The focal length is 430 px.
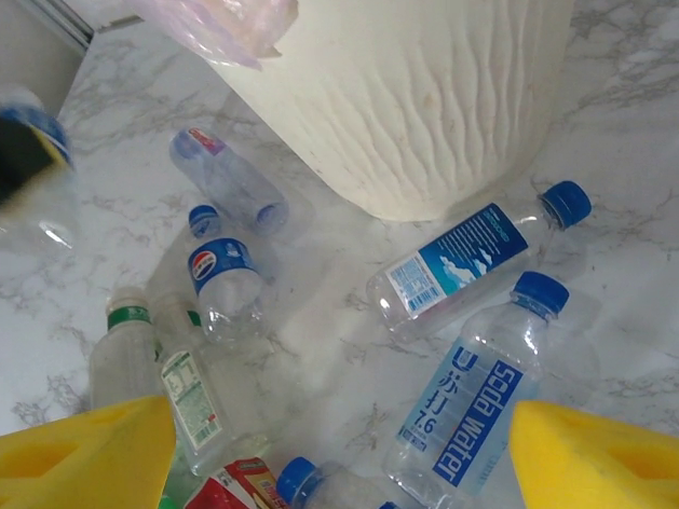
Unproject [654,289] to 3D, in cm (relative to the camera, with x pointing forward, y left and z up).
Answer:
(28.3, -21.3, -2.4)

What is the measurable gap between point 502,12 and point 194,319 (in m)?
0.322

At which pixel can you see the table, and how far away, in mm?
(642, 159), 317 mm

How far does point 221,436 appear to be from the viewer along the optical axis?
0.993ft

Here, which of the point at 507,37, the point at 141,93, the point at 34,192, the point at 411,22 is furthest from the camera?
the point at 141,93

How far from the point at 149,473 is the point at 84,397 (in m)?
0.435

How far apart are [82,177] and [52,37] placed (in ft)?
1.140

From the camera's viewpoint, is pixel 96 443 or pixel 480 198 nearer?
pixel 96 443

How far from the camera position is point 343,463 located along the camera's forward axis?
31.8 centimetres

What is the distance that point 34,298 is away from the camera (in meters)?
0.530

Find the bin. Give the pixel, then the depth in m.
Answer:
(426, 92), 0.217 m

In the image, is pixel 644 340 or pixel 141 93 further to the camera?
pixel 141 93

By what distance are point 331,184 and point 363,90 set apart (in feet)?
0.488

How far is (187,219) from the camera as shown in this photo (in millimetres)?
478

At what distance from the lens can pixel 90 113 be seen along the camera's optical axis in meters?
0.641

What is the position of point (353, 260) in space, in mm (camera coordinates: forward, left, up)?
(378, -13, -5)

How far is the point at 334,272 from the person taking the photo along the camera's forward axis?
0.381m

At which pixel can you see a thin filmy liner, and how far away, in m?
[221,18], 0.171 m

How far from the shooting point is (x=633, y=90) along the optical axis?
33.9cm

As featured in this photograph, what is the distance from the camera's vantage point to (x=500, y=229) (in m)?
0.281
